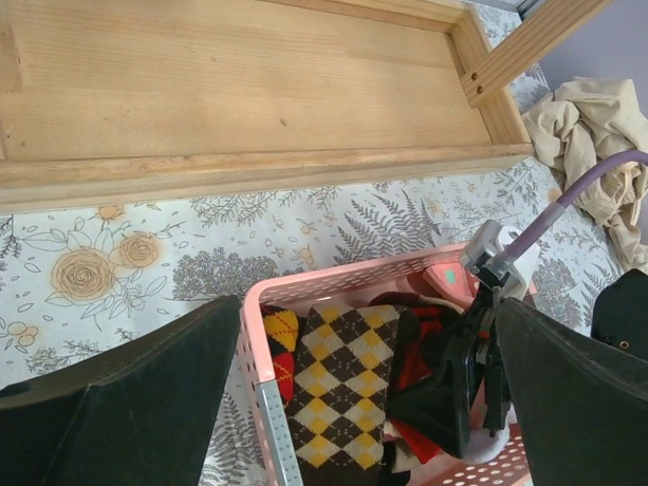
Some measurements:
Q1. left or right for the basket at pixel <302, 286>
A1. left

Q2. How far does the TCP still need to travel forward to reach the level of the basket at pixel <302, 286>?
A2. 4.6 in

